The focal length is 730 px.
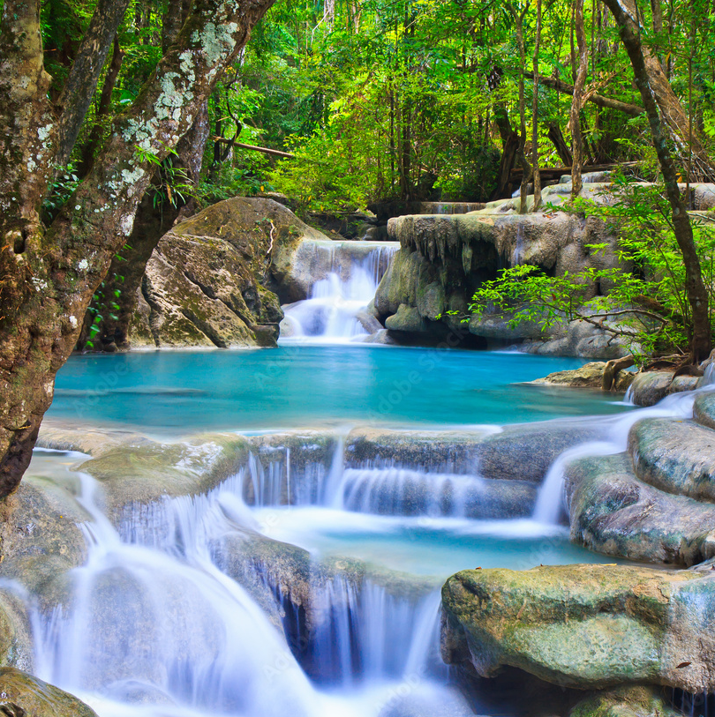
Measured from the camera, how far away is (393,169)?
24597mm

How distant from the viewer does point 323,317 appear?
19.7 meters

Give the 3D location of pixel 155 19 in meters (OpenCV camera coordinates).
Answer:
(-4.22, -7.08, 15.31)

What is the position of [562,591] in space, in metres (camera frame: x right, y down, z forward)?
(1.10, 1.25, 3.92)

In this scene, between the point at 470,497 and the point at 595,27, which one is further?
the point at 595,27

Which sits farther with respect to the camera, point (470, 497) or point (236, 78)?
point (236, 78)

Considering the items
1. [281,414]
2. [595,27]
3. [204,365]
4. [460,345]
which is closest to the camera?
[281,414]

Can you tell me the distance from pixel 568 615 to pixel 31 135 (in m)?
3.82

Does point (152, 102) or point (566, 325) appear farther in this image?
point (566, 325)

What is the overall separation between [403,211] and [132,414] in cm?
1739

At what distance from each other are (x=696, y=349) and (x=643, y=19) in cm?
1036

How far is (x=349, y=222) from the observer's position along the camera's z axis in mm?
25991

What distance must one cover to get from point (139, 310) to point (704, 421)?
11681mm

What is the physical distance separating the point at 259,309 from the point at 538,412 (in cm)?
991

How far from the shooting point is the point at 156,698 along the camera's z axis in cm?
390

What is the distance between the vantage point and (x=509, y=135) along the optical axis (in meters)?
22.5

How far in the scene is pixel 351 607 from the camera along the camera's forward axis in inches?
184

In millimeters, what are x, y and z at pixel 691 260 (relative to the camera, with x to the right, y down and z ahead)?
(3838, -1125, 8477)

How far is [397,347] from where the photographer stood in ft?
59.7

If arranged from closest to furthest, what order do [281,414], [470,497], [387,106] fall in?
[470,497] → [281,414] → [387,106]

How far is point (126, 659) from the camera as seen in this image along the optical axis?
4039 mm

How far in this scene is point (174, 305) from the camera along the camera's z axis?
15.8m

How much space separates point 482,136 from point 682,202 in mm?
16493
